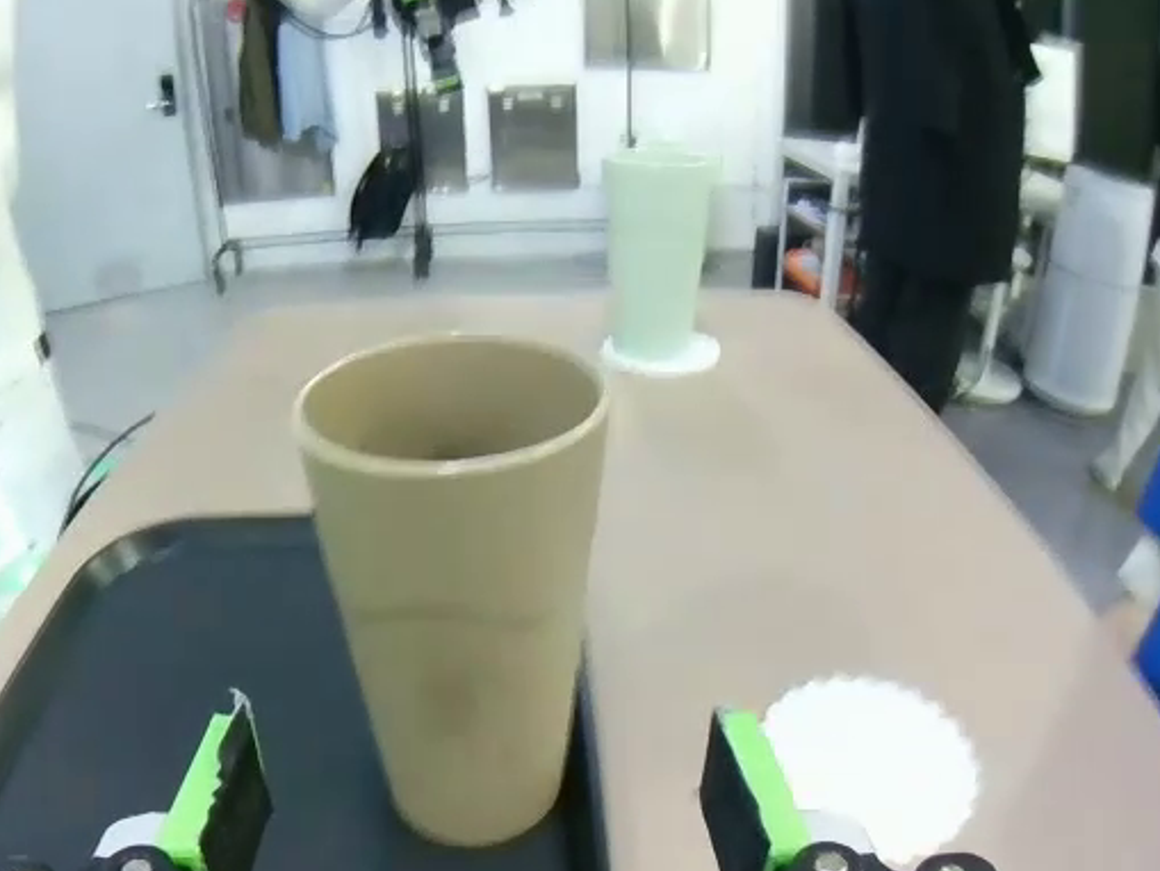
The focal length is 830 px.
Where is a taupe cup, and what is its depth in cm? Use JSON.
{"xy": [456, 582], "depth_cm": 20.3}
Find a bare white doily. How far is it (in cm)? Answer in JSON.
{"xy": [871, 760], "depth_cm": 29.6}
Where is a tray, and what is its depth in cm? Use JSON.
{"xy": [126, 712], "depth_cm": 33.3}
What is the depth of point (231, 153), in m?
3.648
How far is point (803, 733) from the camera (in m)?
0.313
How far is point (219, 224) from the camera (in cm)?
381.9
